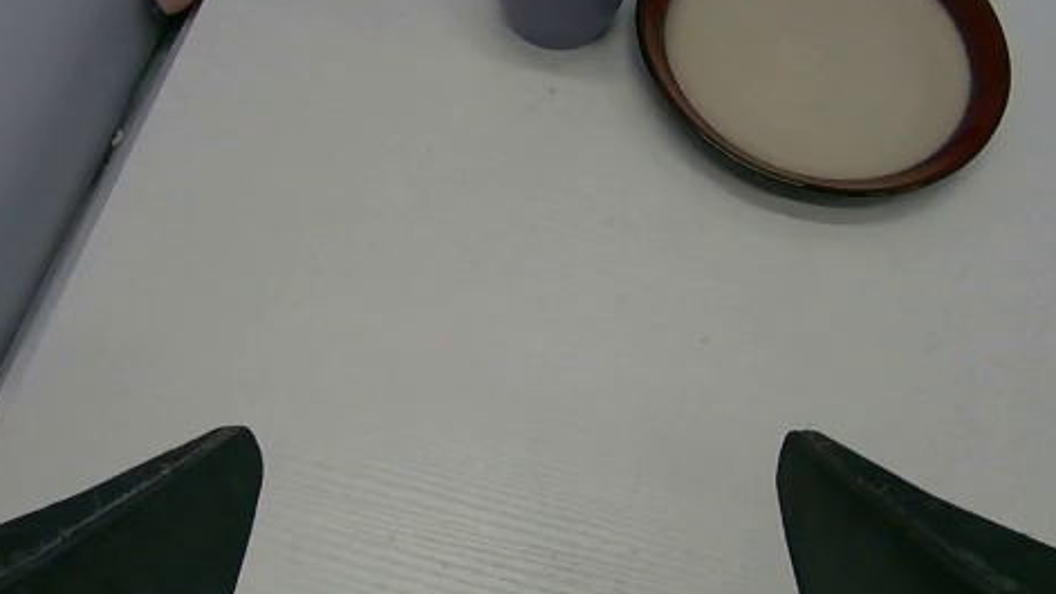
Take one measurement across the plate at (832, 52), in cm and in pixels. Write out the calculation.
Physical size ≈ 19.9 cm
Edge pixels: (640, 45), (1005, 45)
Apparent size = 1005 − 640 = 365 px
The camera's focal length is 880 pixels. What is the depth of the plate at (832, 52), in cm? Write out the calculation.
Depth = focal length × physical size / apparent size = 880 × 19.9 / 365 = 48.0 cm
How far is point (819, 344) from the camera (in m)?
0.41
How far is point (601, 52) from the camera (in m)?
0.47
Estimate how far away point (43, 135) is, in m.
0.42
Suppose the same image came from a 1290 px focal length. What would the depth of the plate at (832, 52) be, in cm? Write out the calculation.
Depth = focal length × physical size / apparent size = 1290 × 19.9 / 365 = 70.3 cm
